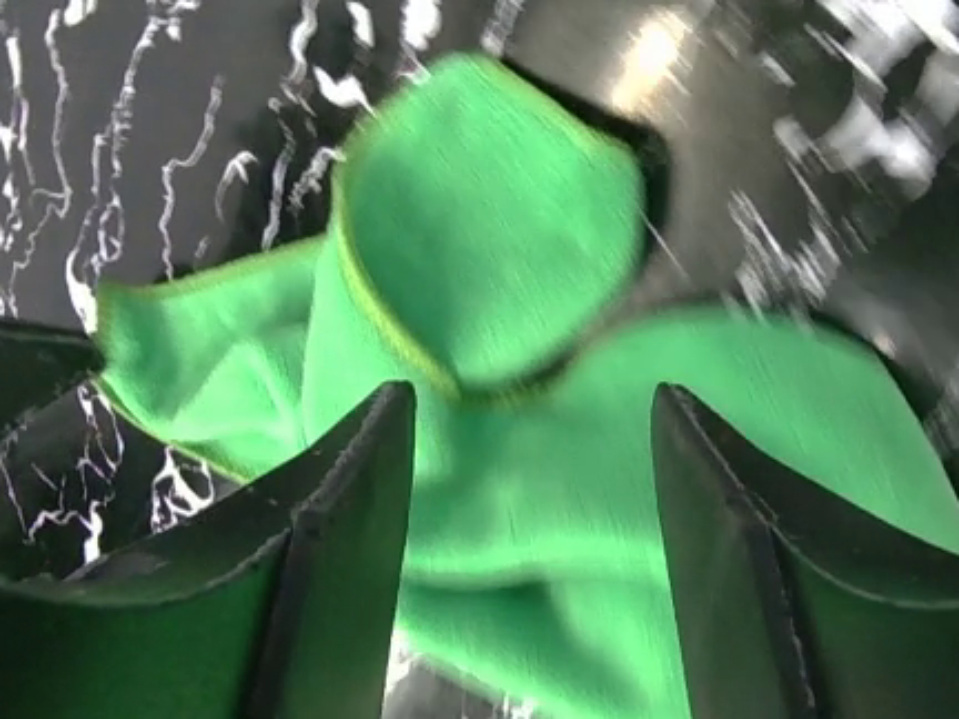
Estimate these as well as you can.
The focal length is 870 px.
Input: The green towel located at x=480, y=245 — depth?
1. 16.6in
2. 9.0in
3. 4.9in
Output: 2
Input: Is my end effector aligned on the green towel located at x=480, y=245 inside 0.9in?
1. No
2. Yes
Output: 1
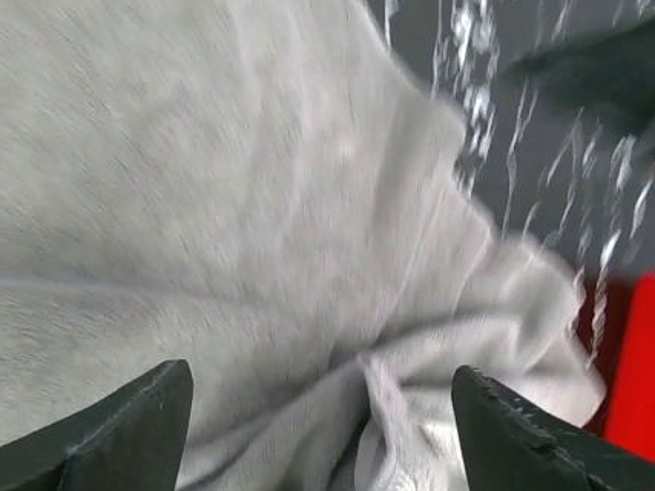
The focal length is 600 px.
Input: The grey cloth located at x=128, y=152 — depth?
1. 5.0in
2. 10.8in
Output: 2
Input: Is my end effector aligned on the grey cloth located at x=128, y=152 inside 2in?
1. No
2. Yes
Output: 1
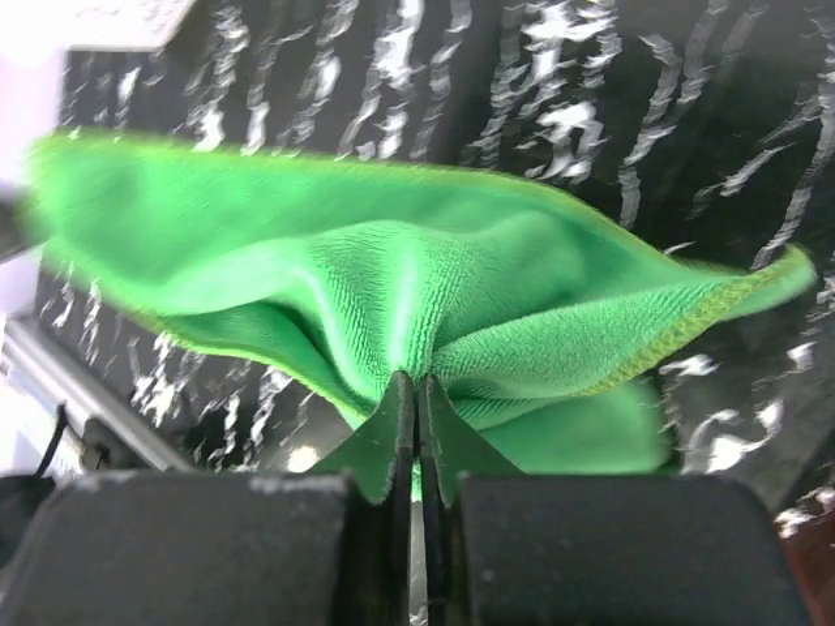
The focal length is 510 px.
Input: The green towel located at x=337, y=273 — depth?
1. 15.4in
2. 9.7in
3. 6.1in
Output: 3
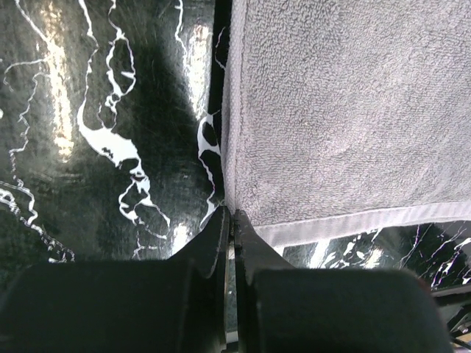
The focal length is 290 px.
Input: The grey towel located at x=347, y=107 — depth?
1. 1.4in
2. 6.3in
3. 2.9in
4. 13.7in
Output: 2
